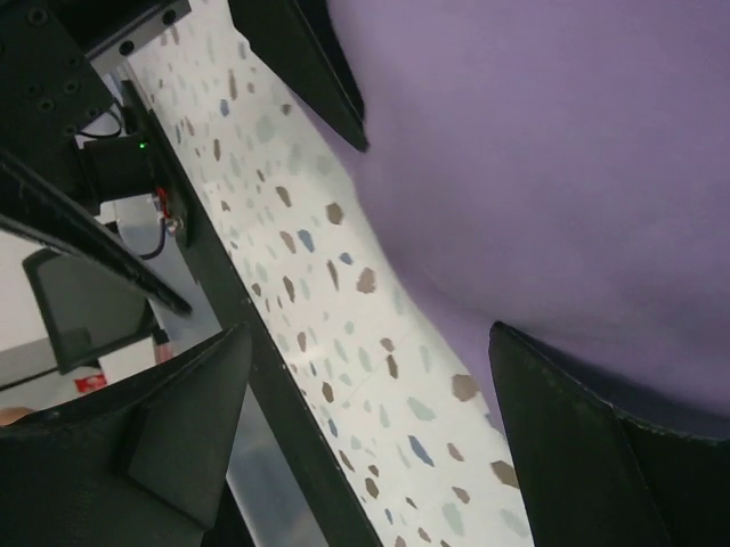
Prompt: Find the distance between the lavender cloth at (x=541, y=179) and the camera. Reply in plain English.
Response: The camera is 4.8 in from the lavender cloth.

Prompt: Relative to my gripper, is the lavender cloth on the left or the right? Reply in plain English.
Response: Right, that's it.

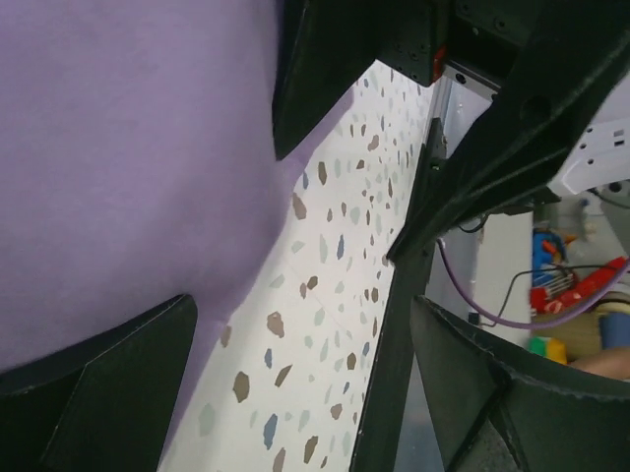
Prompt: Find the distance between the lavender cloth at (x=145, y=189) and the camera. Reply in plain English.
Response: The camera is 5.1 in from the lavender cloth.

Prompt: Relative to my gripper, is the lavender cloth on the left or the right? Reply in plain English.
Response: Left, that's it.

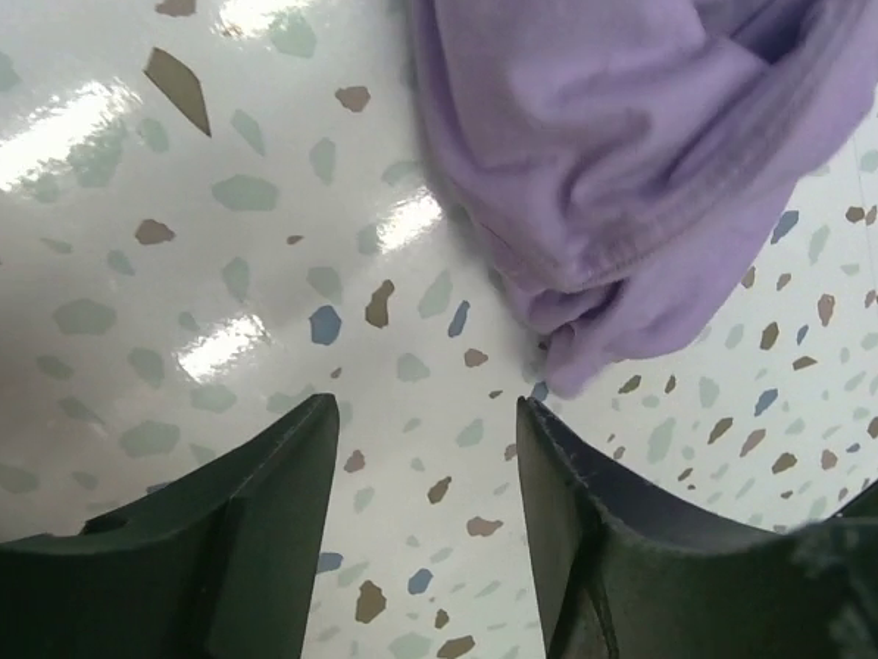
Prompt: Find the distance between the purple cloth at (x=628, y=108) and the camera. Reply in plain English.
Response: The camera is 6.5 in from the purple cloth.

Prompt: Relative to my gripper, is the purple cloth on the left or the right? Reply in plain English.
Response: Right, that's it.

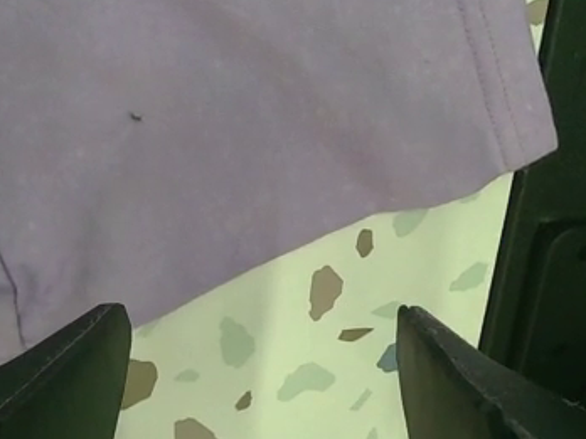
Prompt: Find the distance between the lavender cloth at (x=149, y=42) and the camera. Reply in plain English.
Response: The camera is 7.3 in from the lavender cloth at (x=149, y=42).

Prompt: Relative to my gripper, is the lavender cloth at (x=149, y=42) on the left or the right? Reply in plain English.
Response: Left, that's it.

